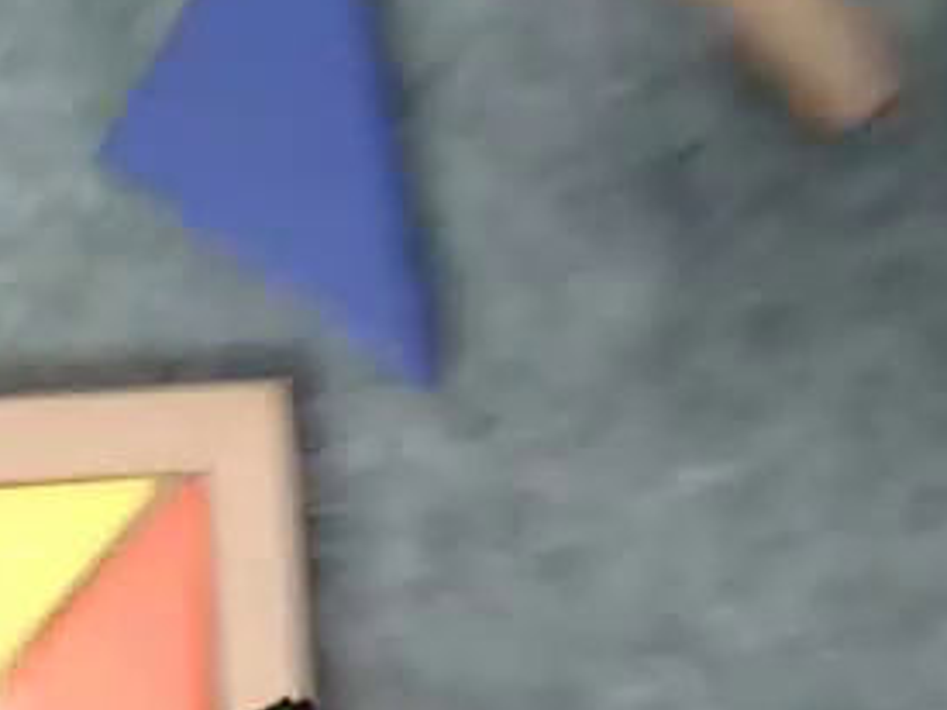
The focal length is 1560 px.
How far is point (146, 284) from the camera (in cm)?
19.3
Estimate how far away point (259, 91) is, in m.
0.180
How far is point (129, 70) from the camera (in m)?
0.189
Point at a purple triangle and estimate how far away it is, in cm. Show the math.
Pixel: (259, 132)
Edges: (108, 139), (382, 89)
Span in the image = sqrt((382 - 108)**2 + (139 - 89)**2) = 279 px
Physical span ~ 3.2 cm
Depth = focal length * physical span / span in the image = 1560 * 3.2 / 279 = 17.9 cm
